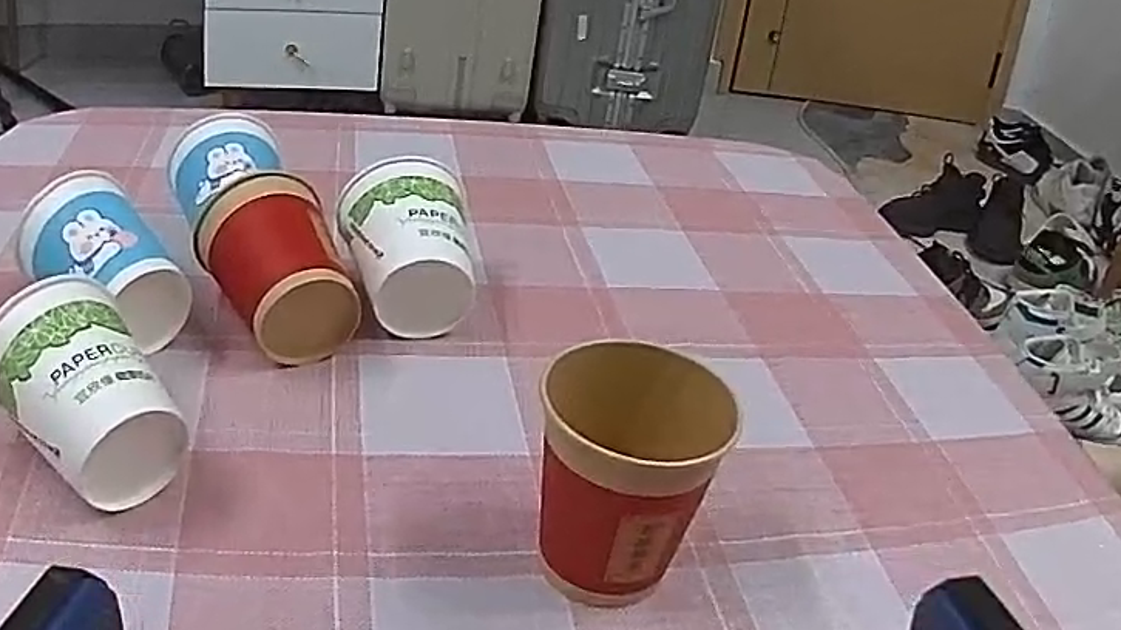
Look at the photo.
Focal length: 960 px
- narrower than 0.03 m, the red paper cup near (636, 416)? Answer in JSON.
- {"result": false}
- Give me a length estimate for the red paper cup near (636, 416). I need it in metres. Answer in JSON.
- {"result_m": 0.099}
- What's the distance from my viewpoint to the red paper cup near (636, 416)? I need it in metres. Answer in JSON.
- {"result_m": 0.375}
